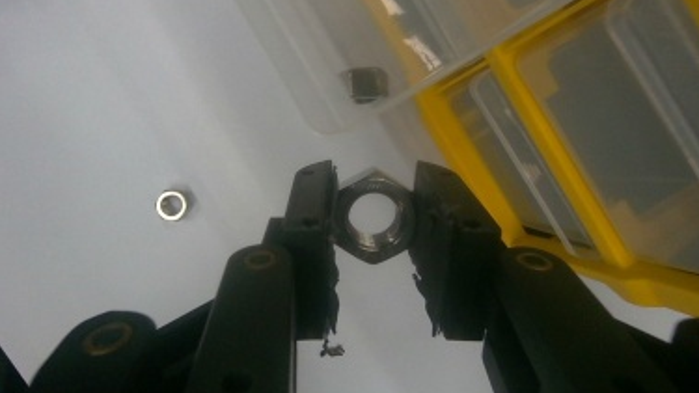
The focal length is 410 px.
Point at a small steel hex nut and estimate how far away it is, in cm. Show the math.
Pixel: (373, 246)
Endpoints: (337, 193), (408, 241)
Span in the image = √((408 - 337)² + (241 - 193)²) = 86 px
Physical span ≈ 2.3 cm
Distance from the camera = focal length × physical span / span in the image = 410 × 2.3 / 86 = 11.0 cm
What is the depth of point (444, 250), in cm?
7.9
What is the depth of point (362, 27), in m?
0.31
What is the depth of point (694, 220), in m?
0.15
